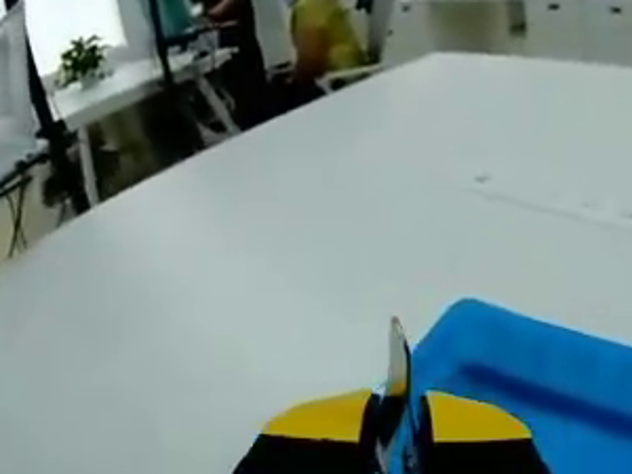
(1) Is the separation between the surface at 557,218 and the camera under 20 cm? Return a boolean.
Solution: false
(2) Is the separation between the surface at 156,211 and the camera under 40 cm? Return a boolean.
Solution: false
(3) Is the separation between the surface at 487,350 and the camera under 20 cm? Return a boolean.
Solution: false
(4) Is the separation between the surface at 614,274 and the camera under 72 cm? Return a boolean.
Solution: true
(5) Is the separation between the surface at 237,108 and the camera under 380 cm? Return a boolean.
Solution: true
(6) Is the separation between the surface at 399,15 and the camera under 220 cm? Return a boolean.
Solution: false
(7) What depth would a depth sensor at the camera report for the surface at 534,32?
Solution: 219.5 cm
